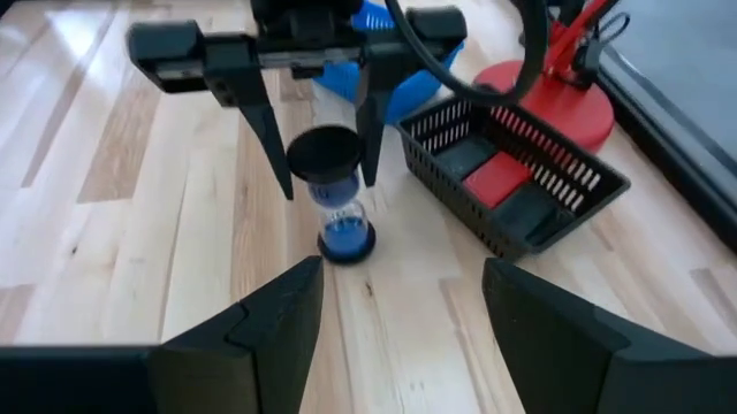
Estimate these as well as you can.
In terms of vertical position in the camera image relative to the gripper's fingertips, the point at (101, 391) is further down.
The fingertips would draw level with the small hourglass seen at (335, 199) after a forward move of 122 millimetres.
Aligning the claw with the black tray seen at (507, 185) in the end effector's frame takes 107 millimetres to the right and 38 millimetres down.
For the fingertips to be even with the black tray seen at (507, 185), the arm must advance 211 millimetres.
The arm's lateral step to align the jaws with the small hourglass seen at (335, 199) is 31 millimetres to the left.
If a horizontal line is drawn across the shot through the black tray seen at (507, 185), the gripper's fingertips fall below it.
